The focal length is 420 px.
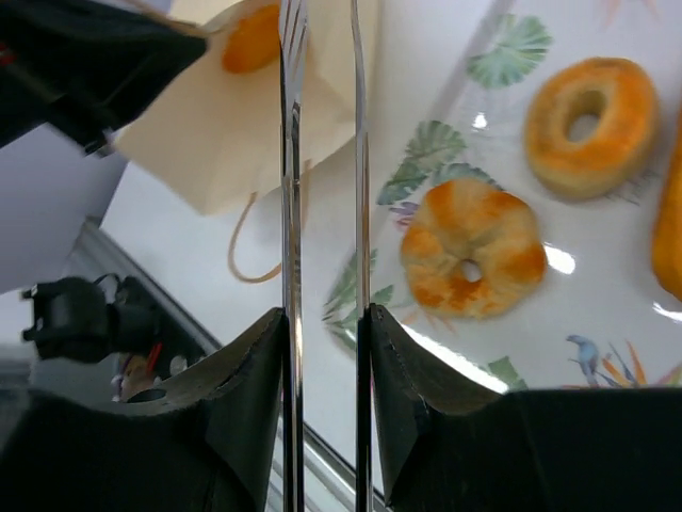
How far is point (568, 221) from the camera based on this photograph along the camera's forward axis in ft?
1.024

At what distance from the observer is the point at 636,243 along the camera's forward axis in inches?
11.27

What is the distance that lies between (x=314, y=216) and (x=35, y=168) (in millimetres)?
476

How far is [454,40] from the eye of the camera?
394 millimetres

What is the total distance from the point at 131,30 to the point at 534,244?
291 mm

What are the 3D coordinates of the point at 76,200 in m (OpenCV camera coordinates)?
(-0.439, -0.097, 0.687)

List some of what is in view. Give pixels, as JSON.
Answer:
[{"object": "smooth ring bun", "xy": [584, 112]}]

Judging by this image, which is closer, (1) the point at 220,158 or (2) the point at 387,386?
(2) the point at 387,386

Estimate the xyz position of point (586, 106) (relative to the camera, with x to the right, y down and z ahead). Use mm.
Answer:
(171, -107, 292)

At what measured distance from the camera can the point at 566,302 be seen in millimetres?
304

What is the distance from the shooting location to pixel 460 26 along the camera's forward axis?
1.288ft

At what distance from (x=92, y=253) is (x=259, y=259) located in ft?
1.206

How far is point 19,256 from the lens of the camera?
66.7 centimetres

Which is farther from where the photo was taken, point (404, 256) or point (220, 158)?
point (220, 158)

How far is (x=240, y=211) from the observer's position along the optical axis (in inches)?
20.12

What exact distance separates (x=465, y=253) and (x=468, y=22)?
9.10 inches

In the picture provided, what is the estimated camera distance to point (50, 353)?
0.443m

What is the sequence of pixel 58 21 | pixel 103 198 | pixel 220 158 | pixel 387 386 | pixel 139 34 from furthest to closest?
pixel 103 198 > pixel 220 158 > pixel 139 34 > pixel 58 21 > pixel 387 386
